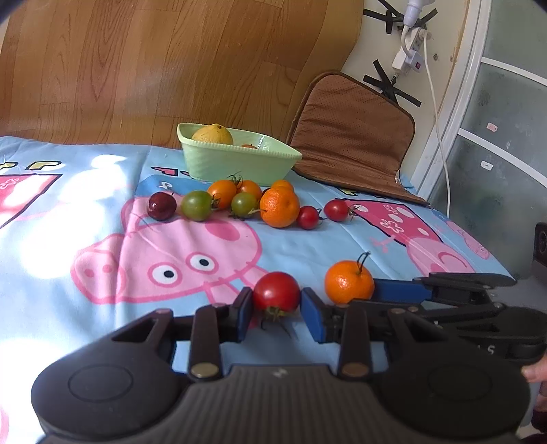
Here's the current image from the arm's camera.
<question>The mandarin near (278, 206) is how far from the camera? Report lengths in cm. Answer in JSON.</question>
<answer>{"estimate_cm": 24.4}</answer>
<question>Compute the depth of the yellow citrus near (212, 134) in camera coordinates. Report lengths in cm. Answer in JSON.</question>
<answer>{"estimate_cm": 33.6}</answer>
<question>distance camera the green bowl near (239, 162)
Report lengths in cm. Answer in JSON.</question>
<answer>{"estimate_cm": 30.8}</answer>
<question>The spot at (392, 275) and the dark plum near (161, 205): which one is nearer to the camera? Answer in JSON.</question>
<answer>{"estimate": "dark plum near (161, 205)"}</answer>
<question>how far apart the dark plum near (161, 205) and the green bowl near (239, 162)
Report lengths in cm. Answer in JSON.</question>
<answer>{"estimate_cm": 13.2}</answer>
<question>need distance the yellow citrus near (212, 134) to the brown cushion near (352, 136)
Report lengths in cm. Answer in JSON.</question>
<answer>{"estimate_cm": 37.0}</answer>
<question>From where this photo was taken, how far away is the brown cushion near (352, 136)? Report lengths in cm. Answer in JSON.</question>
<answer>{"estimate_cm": 56.9}</answer>
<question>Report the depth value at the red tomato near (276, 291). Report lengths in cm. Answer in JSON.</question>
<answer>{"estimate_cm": 14.3}</answer>
